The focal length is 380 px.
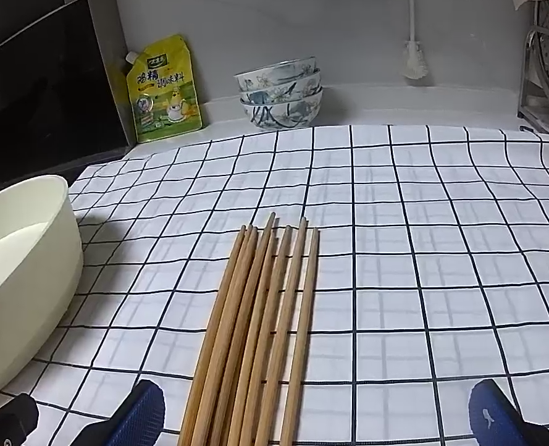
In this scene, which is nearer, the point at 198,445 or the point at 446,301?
the point at 198,445

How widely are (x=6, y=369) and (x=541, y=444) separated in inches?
12.65

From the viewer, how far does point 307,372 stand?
21.2 cm

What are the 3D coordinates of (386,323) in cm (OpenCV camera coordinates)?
(7.2, 6.4, 23.1)

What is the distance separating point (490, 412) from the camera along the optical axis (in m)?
0.080

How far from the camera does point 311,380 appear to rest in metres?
0.206

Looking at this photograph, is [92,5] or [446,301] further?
[92,5]

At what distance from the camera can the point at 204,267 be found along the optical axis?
0.314m

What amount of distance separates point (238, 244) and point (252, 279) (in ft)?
0.166

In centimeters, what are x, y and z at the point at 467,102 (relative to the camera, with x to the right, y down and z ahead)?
(30.6, -21.1, 54.5)

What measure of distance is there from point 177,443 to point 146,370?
63 millimetres

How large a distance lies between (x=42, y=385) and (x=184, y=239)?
0.184 m

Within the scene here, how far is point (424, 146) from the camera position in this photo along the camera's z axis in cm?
42.0

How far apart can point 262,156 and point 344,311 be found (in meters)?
0.268

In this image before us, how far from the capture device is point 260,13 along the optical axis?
21.38 inches

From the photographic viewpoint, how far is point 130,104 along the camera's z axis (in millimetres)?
625

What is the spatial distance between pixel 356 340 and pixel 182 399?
115 millimetres

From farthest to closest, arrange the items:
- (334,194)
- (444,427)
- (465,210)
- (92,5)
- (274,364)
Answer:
(92,5) > (334,194) > (465,210) > (274,364) > (444,427)

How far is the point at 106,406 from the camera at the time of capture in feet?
0.687

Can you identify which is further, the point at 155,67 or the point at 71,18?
the point at 155,67

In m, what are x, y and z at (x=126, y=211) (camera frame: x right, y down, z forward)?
(-0.175, -0.018, 0.426)

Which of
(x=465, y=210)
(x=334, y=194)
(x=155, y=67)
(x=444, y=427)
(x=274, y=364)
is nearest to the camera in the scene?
(x=444, y=427)

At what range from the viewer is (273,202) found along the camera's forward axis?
382mm
